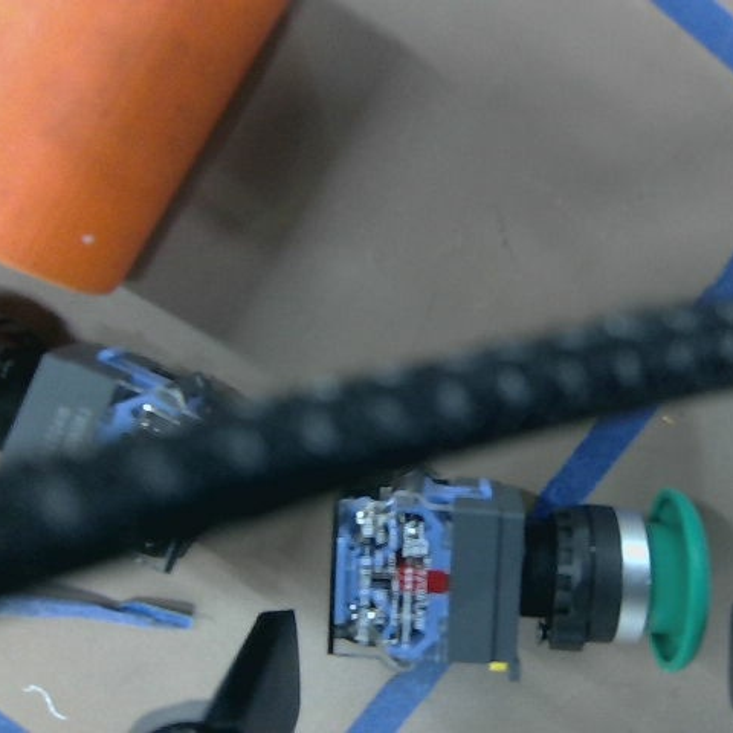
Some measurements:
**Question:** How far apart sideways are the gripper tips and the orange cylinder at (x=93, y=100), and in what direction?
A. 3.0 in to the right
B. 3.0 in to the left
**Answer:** B

